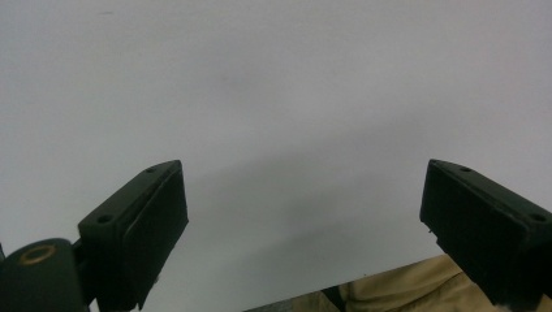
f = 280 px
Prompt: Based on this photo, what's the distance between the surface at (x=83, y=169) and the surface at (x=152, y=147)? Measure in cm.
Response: 4.1 centimetres

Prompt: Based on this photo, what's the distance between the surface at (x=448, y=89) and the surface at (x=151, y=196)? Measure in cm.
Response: 18.0 centimetres

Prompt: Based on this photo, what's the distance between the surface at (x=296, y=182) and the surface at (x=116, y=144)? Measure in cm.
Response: 10.7 centimetres

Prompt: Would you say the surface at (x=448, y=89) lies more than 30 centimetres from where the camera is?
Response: No

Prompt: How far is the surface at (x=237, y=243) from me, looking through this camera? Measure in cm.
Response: 17.7 centimetres

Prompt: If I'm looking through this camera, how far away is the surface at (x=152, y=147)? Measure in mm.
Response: 163 millimetres

